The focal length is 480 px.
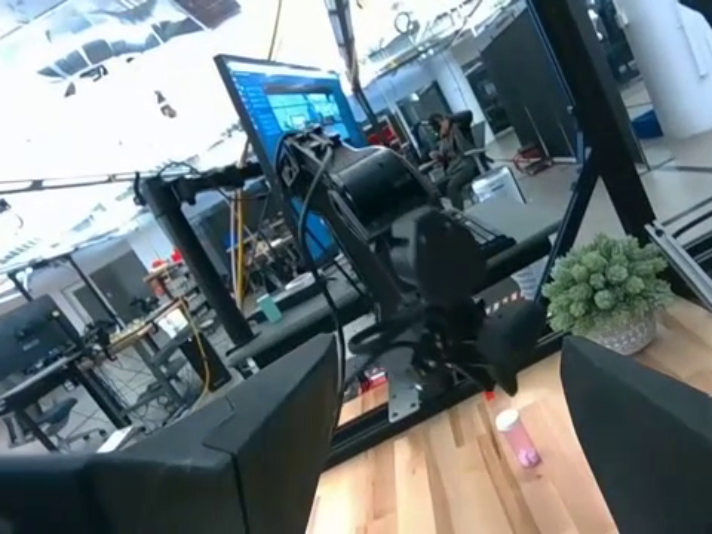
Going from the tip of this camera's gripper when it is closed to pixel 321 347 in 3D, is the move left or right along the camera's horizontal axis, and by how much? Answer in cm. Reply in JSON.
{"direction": "left", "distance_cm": 2.9}

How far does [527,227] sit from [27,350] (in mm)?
4012

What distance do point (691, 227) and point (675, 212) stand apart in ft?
8.24

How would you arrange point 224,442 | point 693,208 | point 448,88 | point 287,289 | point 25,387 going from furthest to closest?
point 448,88 > point 25,387 > point 693,208 > point 287,289 > point 224,442

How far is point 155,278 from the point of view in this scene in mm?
4905

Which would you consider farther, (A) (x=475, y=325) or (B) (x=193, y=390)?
(B) (x=193, y=390)

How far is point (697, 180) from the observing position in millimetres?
2999

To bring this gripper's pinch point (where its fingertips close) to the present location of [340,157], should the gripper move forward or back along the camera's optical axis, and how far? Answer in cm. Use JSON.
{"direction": "forward", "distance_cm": 39.4}

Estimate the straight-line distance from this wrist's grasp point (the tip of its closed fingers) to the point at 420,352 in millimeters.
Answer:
324

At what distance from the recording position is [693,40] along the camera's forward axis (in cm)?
341.9

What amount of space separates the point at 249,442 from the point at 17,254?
544.6 centimetres

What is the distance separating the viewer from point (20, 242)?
15.087 ft

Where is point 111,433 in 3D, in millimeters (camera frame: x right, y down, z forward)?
(-2043, 1411, 4257)

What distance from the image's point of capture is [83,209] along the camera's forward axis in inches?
184.04

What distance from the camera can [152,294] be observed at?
492.0 centimetres

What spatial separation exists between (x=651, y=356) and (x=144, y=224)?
4906 mm

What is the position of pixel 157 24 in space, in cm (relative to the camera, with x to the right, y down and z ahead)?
(-138.5, -171.4, 355.3)

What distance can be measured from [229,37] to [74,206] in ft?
7.21

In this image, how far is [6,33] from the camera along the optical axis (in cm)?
312.0

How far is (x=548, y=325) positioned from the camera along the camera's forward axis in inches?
26.72

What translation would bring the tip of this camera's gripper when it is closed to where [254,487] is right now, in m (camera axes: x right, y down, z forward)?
(-0.035, 0.008, -0.044)

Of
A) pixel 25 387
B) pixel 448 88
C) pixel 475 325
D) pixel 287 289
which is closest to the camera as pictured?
pixel 475 325

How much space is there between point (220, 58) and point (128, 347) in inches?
161.86

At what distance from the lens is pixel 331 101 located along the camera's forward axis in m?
1.28

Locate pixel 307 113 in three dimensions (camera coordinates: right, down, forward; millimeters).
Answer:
(-105, -348, 1108)

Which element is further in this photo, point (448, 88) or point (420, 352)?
point (448, 88)

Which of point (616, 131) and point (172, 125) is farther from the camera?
point (172, 125)
